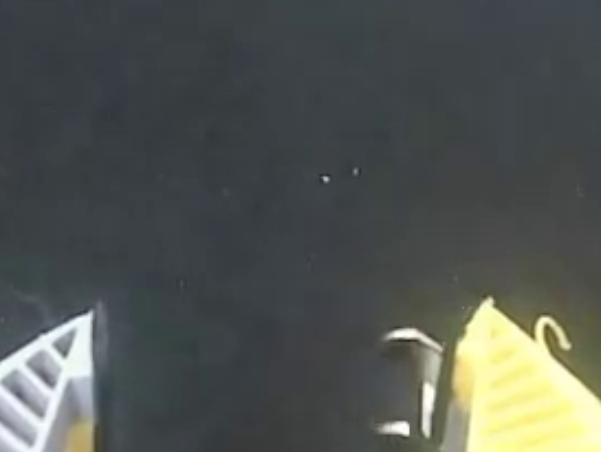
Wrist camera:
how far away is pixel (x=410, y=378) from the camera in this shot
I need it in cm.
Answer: roughly 25.0 centimeters
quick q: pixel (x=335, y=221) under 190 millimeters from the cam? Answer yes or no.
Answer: no
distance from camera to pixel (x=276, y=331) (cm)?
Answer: roughly 24.5 centimeters
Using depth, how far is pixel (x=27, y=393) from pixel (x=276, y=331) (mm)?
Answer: roughly 140 millimeters
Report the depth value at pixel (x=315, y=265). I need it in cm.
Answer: roughly 25.9 centimeters
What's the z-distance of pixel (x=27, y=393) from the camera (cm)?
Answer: roughly 10.7 centimeters
